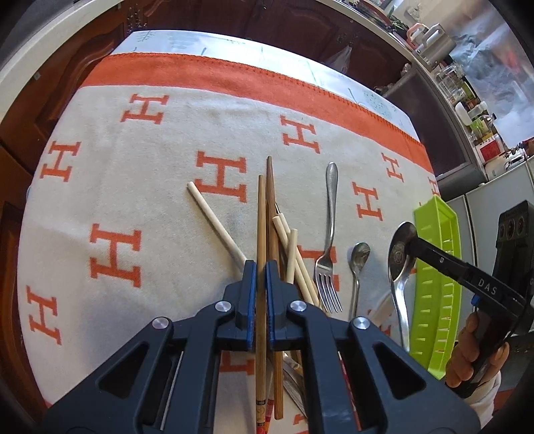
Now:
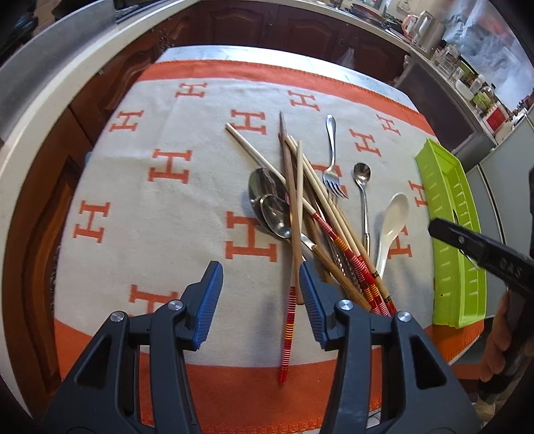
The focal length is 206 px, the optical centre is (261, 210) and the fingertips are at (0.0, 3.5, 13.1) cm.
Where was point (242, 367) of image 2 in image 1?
out of view
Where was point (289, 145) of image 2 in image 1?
[278, 231]
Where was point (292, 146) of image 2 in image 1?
[283, 235]
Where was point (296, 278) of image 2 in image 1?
[275, 393]
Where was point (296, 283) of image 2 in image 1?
[275, 397]
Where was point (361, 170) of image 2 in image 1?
[360, 254]
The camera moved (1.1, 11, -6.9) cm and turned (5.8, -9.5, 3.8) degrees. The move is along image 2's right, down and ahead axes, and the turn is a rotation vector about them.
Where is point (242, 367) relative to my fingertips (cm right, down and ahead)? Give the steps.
In image 1: out of view, so can't triangulate
Depth ≈ 14.4 cm
Right of the camera ≈ -1.7 cm
Down from the camera ≈ 14.0 cm
Offset = (right, down, depth) - fingertips = (-1.7, 14.0, 14.4) - (0.0, 3.5, 13.1) = (-1.7, 10.5, 1.3) cm
Between the fingers? no
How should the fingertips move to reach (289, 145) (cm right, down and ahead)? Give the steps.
In image 1: (278, 231)
Lens distortion: small
With the camera's turn undone = (278, 231) rotated by (-5.8, 9.5, -3.8) degrees = (316, 251)
Parallax in y = 251 - 145 = 106 px
Pixels from centre = 251 - 210 = 41 px
Depth = (focal length × move down - pixels from centre × move ahead) / parallax = (206 × 11 - 41 × (-6.9)) / 106 = (2266 - (-282.9)) / 106 = 2548.9 / 106 = 24.0 cm
Right of the camera ≈ 3.3 cm
Down from the camera ≈ -8.0 cm
Offset = (right, down, depth) - fingertips = (3.3, -8.0, 24.0) - (0.0, 3.5, 13.1) = (3.3, -11.5, 10.9) cm
Between the fingers? no
